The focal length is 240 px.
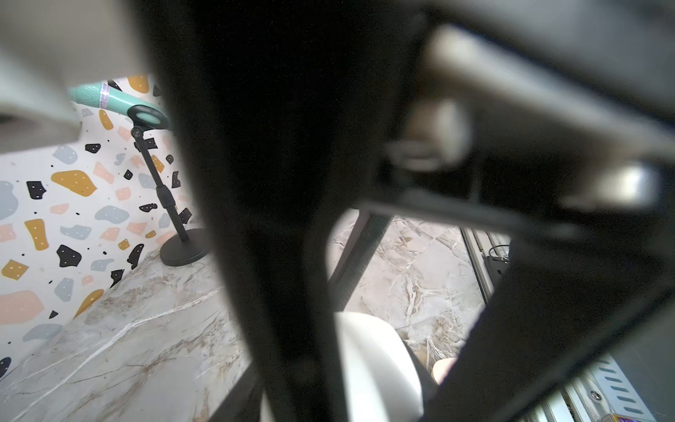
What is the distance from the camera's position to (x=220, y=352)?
1.187 feet

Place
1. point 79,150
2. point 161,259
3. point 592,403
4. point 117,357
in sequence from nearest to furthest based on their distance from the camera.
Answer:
point 592,403 < point 117,357 < point 79,150 < point 161,259

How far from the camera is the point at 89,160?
44.8 cm

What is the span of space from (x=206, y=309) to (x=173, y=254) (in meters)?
0.182

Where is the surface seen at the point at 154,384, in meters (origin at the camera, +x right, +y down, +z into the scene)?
(-0.250, 0.212, 0.329)

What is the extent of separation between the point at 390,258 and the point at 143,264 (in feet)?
1.798

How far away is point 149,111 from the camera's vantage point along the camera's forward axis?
0.406 meters

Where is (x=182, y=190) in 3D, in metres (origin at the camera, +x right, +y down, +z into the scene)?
(-0.421, -0.085, 0.662)

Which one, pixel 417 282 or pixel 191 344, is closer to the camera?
pixel 191 344

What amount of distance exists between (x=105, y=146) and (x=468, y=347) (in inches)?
26.20

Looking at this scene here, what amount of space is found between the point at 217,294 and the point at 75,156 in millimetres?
347

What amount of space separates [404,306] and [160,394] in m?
0.381

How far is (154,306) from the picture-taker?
0.435 meters

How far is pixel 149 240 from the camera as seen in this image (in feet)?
1.895

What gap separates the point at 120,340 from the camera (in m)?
0.385

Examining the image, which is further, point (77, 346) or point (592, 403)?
point (77, 346)

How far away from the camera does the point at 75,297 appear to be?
0.445m

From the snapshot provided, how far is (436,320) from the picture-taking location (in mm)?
387

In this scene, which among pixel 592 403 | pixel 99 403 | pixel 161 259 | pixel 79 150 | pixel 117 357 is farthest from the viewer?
pixel 161 259

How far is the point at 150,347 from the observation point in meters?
0.372

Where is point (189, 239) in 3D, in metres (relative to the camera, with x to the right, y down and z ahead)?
(-0.340, 0.036, 0.559)

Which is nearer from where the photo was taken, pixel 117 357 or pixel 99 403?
pixel 99 403

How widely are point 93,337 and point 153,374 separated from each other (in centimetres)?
15.0
